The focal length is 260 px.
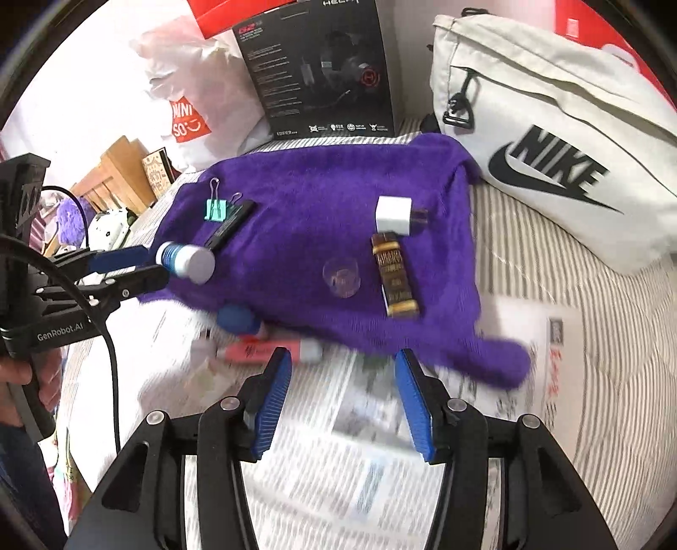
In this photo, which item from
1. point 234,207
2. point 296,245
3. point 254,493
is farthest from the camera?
point 234,207

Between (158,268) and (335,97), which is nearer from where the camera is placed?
(158,268)

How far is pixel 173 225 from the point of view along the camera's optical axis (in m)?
0.269

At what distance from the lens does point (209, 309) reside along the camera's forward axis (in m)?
0.215

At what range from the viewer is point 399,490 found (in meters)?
0.124

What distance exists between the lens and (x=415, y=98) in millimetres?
333

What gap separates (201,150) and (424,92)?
383 millimetres

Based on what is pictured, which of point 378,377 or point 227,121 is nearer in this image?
point 378,377

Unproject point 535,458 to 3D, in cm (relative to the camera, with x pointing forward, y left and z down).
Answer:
(4.7, -5.4, 4.8)

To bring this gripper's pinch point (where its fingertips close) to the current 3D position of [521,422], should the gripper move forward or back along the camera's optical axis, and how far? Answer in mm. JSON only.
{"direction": "back", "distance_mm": 67}

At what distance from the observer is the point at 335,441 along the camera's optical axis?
151 millimetres

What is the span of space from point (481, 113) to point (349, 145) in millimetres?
151

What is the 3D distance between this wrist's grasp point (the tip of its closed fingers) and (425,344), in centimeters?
4.9

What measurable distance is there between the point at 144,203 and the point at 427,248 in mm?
967

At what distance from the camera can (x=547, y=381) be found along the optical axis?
0.132 metres

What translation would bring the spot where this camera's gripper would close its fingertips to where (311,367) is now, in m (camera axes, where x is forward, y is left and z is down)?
(0.054, 0.025, 0.022)

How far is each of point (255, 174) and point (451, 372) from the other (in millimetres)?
324

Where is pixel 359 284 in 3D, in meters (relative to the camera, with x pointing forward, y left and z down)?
(0.205, -0.012, -0.003)

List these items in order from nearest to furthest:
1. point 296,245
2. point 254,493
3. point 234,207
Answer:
point 254,493 → point 296,245 → point 234,207

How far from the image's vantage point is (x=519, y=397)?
0.443ft

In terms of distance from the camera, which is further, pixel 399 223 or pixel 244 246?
pixel 244 246

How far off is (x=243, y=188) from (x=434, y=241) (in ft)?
0.847

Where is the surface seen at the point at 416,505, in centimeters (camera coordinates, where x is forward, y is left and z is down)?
(11.5, -4.5, 13.5)

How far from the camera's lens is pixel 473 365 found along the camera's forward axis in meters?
0.141

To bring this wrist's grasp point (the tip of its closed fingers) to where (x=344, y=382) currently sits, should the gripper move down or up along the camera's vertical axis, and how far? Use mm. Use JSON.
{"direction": "down", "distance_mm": 29}

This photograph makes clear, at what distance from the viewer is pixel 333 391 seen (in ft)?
0.559

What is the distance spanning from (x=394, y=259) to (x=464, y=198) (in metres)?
0.083
